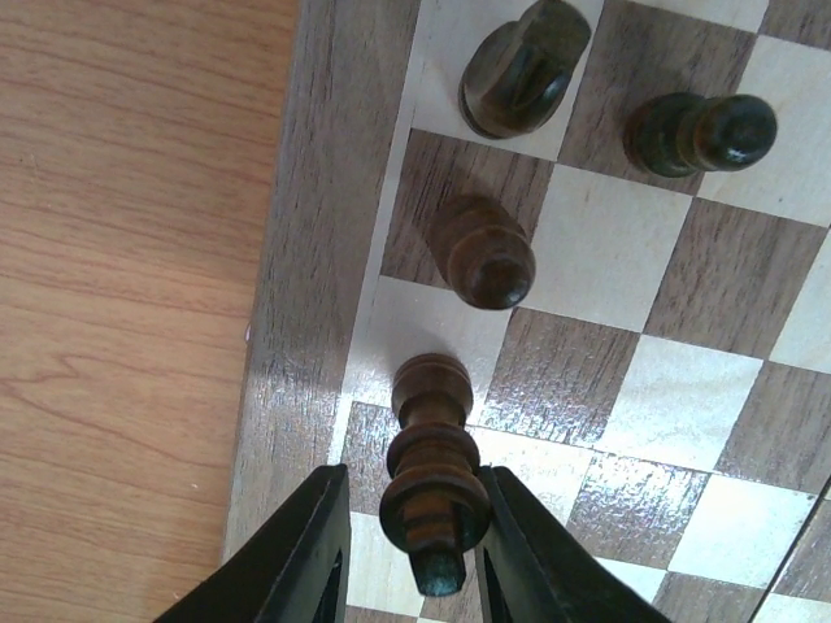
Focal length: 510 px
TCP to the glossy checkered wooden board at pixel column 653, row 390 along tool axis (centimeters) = 2.7
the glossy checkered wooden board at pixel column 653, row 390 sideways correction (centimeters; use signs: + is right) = +5.5
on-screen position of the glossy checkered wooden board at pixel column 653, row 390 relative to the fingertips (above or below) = above
